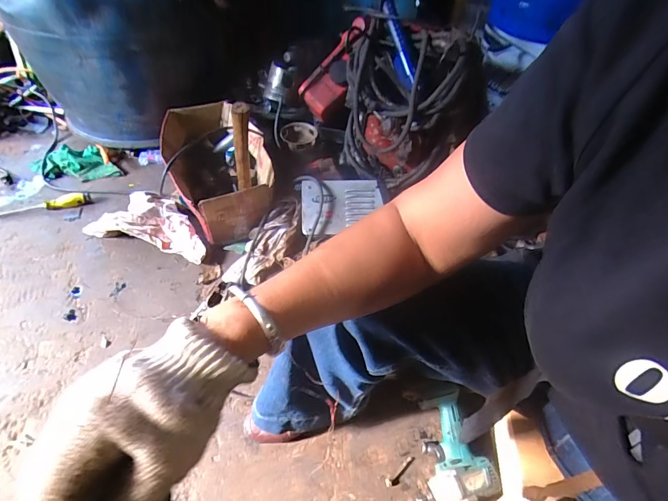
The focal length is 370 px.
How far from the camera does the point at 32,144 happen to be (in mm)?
1160

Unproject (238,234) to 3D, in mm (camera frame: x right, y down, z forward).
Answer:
(-254, -41, 977)

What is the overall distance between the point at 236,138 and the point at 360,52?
1.189 ft

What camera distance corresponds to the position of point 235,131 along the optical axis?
0.811 m

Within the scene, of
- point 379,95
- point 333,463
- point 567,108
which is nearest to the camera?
point 567,108

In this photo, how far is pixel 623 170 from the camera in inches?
7.09

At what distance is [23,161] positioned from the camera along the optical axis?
3.630 feet

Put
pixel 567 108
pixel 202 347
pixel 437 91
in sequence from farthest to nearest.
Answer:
pixel 437 91 > pixel 202 347 > pixel 567 108

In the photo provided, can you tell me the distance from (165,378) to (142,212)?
86.7 centimetres

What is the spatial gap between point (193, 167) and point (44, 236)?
1.348 ft

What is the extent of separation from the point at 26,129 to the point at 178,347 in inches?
54.53

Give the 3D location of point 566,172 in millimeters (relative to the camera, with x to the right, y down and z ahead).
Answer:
(132, -44, 208)

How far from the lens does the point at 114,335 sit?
80.9 cm

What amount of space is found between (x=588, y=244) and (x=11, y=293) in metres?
1.102

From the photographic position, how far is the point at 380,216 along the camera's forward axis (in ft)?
1.083

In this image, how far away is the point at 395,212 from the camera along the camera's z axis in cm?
32.9

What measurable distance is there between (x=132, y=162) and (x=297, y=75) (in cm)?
57.5

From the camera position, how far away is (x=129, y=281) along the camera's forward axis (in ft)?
2.950

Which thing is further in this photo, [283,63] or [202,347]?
[283,63]

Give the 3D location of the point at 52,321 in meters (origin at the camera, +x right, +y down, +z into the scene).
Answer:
(-0.623, 0.157, 0.814)

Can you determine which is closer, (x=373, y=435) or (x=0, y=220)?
(x=373, y=435)

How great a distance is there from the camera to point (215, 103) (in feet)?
3.364

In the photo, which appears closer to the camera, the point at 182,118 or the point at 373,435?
the point at 373,435
